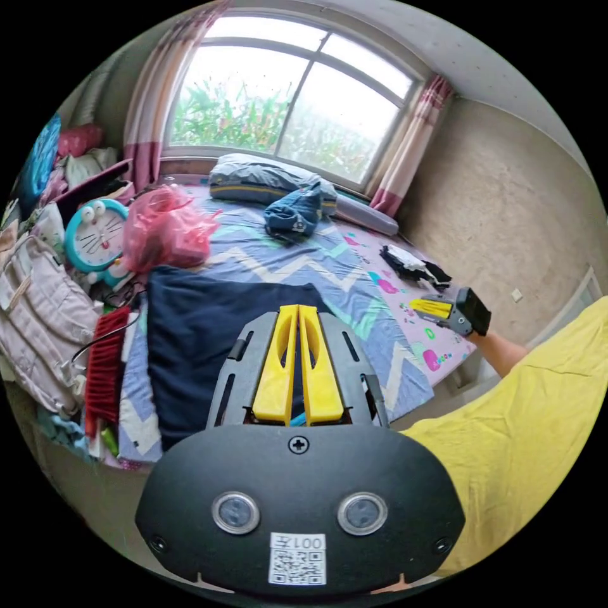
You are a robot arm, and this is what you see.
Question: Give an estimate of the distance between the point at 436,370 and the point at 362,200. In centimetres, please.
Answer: approx. 251.0 cm

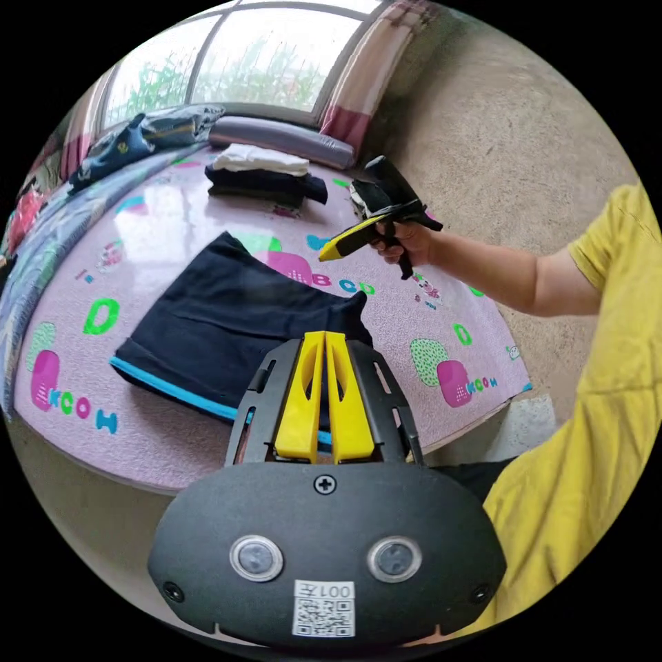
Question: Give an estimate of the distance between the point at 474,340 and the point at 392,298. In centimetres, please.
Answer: approx. 42.6 cm

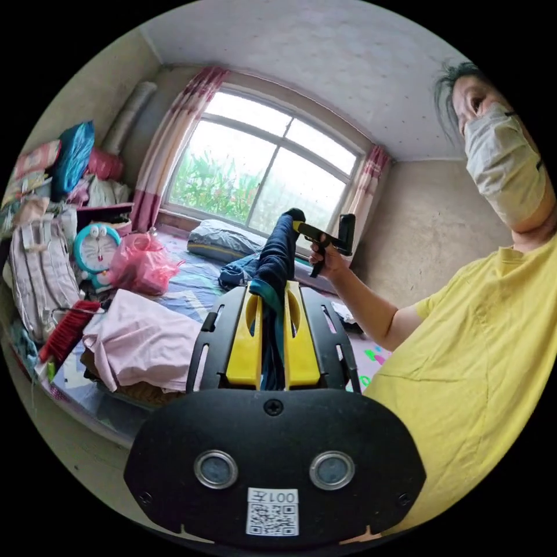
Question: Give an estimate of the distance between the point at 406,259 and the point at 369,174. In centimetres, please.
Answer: approx. 166.7 cm

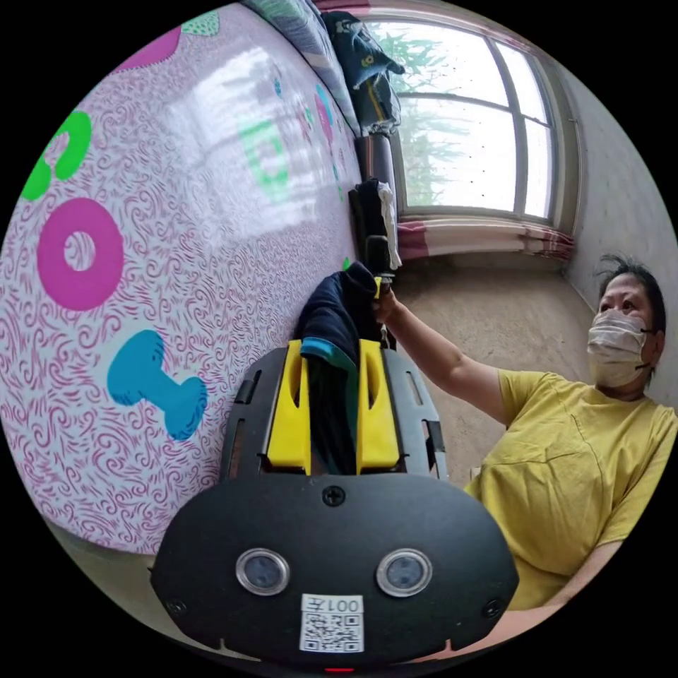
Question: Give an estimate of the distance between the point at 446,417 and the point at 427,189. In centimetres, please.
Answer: approx. 240.9 cm

